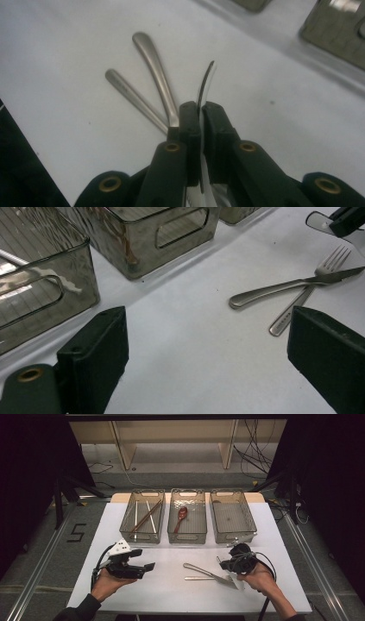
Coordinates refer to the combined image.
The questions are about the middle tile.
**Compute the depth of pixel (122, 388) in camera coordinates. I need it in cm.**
19.3

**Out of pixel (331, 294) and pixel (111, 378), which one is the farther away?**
pixel (331, 294)

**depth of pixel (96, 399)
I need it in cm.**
7.2

